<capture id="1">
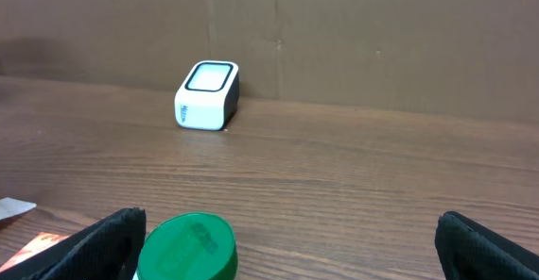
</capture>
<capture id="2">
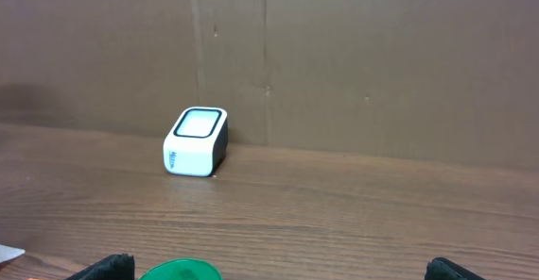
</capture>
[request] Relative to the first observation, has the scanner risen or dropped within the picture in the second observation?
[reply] dropped
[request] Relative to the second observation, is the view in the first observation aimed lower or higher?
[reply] lower
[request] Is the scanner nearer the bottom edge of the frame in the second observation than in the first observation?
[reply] yes
